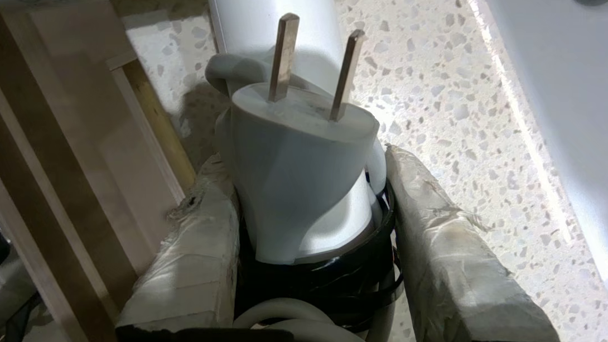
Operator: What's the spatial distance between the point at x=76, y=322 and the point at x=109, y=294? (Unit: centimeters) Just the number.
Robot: 8.2
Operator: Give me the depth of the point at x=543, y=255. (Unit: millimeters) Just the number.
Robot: 166
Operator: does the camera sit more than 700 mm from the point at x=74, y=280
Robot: No.
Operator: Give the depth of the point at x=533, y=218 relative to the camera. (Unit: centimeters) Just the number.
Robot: 16.6
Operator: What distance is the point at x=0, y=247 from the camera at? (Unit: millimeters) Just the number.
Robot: 714
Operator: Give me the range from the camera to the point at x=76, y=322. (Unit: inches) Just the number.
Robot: 20.2
